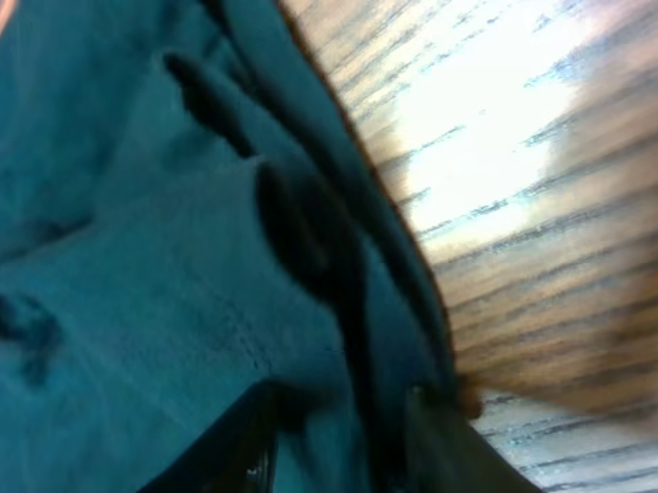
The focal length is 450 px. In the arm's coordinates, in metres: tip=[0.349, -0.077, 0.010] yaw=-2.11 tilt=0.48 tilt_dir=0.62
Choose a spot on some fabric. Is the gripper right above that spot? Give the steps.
Fabric: at (162, 258)
Spot straight below the gripper: (344, 401)
Error right in the picture ≈ -0.053 m
Error up in the picture ≈ 0.025 m
Picture right, in the arm's axes = (cos(yaw), sin(yaw)) = (cos(-2.11), sin(-2.11)) = (-0.513, -0.858)
Picture up, in the arm's axes = (-sin(yaw), cos(yaw)) = (0.858, -0.513)
Move = error right × picture right + error up × picture up = -0.053 × (-0.513, -0.858) + 0.025 × (0.858, -0.513) = (0.049, 0.033) m
New position = tip + move = (0.349, -0.077) + (0.049, 0.033) = (0.398, -0.044) m
Distance to move = √(0.049² + 0.033²) = 0.059 m
Lined up (within 0.02 m)? 0.059 ≥ 0.02, so no
